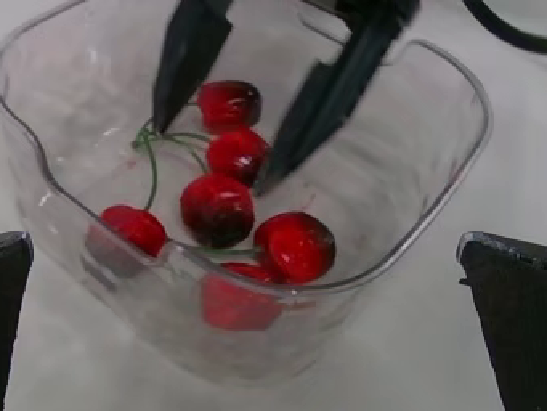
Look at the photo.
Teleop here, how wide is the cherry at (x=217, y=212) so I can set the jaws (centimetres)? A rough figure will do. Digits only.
3
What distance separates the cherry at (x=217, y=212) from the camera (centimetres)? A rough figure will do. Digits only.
26
